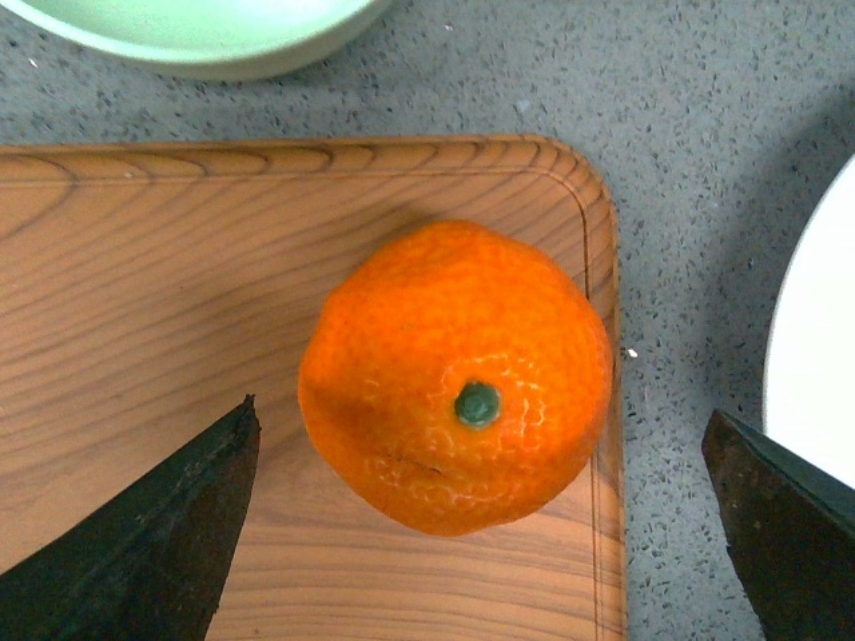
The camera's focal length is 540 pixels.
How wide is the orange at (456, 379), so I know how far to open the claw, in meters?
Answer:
0.064
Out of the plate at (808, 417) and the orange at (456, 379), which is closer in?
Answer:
orange
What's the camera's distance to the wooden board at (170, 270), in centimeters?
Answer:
16.2
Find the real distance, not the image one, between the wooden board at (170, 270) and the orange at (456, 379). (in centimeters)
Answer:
10.7
